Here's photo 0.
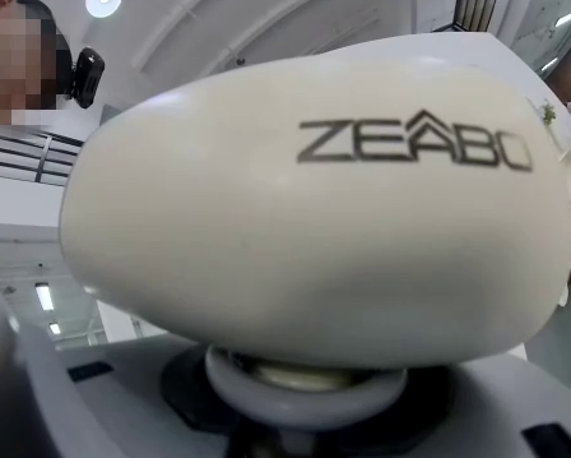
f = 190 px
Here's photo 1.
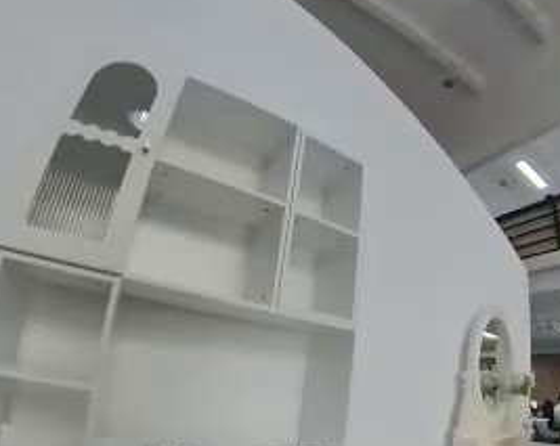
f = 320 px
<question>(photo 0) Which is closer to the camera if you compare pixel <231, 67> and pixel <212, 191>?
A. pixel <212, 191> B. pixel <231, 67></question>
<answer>A</answer>
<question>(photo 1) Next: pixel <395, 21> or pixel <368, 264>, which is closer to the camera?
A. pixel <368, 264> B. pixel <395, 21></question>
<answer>A</answer>
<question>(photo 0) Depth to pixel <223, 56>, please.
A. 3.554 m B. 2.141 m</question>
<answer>A</answer>
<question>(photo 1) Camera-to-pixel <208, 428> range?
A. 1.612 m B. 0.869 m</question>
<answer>B</answer>
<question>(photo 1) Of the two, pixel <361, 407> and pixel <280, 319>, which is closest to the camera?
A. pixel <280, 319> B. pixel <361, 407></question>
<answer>A</answer>
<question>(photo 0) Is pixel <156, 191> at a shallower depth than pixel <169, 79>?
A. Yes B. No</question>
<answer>A</answer>
